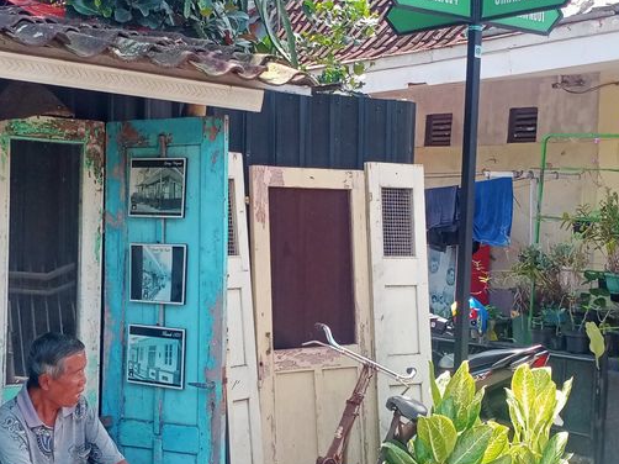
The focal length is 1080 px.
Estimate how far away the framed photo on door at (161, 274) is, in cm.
540.2
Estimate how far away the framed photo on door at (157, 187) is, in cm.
539.1
